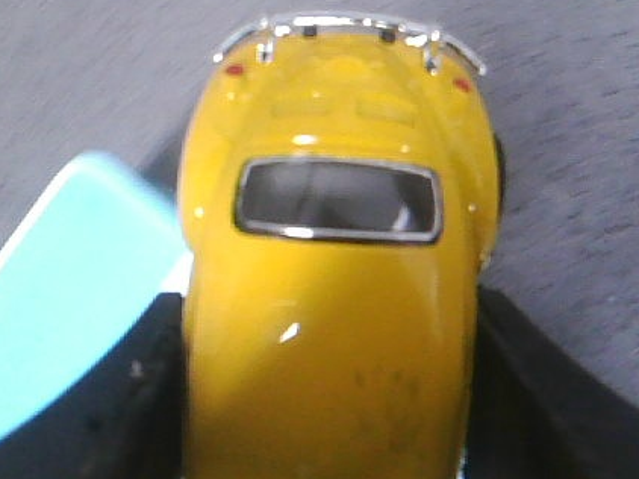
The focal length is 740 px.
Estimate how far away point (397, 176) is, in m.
0.090
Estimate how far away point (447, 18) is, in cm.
34.3
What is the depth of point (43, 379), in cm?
31.7
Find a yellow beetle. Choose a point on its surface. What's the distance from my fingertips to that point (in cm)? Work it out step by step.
Where the fingertips would meet: at (323, 383), depth ≈ 11.6 cm
Yellow beetle: at (341, 182), depth ≈ 9.0 cm
Forward = object depth − fingertip depth = 9.0 − 11.6 = -2.6 cm
Right of the fingertips ≈ 0.2 cm
Down from the fingertips ≈ -3.2 cm
Straight-line distance = √(forward² + right² + down²) = √((-2.6)² + 0.2² + (-3.2)²) = 4.1 cm
